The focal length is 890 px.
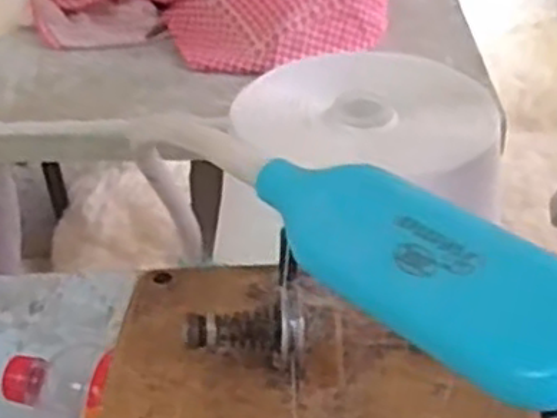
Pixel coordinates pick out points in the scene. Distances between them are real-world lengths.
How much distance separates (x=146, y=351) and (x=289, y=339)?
56 millimetres

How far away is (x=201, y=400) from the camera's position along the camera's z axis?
0.923 feet

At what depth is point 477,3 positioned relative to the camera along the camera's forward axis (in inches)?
73.25

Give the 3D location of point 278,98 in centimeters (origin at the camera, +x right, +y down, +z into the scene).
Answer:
(0.0, -7.0, 57.0)

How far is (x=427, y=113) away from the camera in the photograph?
0.557 metres

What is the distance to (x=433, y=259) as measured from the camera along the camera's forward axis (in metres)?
0.174

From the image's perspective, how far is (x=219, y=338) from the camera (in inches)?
10.85

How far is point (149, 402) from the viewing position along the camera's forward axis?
0.922 ft

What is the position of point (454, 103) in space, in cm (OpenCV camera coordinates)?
(10.9, -6.5, 56.0)

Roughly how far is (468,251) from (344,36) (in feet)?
2.677

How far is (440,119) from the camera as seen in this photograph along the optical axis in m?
0.550

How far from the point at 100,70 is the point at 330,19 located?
0.252 m

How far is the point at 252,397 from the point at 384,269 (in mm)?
118

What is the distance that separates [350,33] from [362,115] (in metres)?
0.430

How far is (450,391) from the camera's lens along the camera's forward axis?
0.937 ft

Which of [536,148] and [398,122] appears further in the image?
[536,148]

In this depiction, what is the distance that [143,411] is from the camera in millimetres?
278

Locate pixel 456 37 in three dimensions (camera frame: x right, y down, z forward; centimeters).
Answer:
(19.6, -18.9, 100.1)

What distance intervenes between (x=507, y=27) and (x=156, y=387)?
164.4 centimetres
